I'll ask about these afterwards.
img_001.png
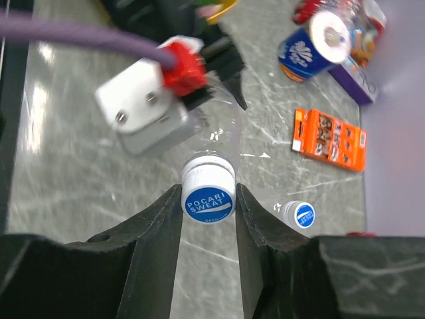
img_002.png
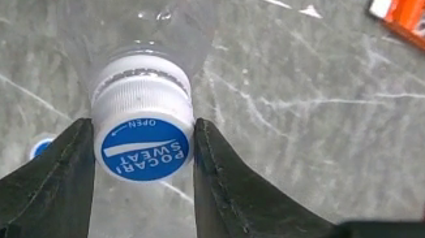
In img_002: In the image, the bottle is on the left.
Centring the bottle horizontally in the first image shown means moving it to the left.
